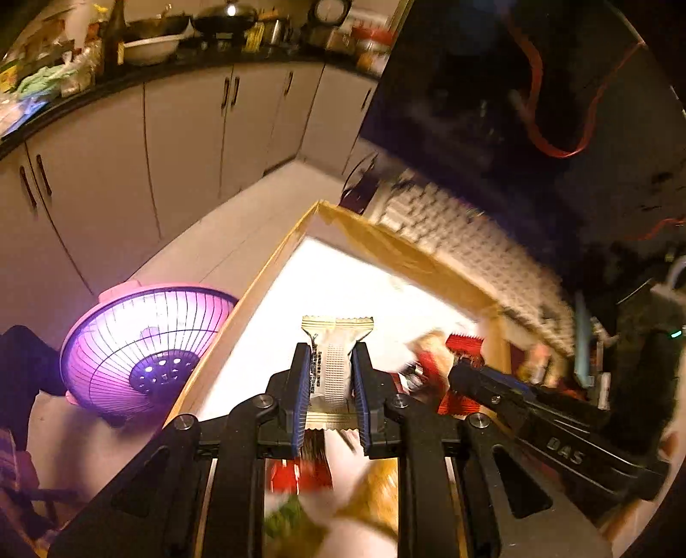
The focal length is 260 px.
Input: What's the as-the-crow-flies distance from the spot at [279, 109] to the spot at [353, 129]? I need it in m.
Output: 0.50 metres
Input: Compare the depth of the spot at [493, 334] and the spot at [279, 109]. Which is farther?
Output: the spot at [279, 109]
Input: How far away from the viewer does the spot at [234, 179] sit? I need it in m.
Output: 1.21 metres
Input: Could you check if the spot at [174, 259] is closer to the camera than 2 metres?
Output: yes
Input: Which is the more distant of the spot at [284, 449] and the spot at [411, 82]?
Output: the spot at [411, 82]
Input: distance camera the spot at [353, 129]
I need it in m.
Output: 1.42 metres
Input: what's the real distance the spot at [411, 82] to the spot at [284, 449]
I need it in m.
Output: 0.37 metres
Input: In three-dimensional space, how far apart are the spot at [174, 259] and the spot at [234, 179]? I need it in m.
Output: 0.50 metres
